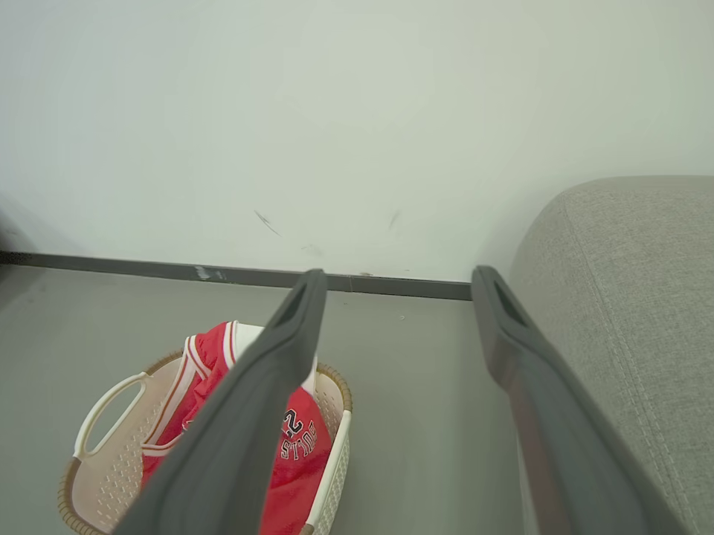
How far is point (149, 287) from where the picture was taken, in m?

Close to 0.881 m.

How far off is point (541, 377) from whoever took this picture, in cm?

About 7.0 cm.

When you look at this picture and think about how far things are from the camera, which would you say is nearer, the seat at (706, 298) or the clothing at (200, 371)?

The seat, it seems.

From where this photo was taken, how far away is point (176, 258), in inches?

33.8 in from the camera.

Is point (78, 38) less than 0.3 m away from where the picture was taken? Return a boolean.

False

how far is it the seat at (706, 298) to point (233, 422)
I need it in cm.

It's about 30.3 cm.

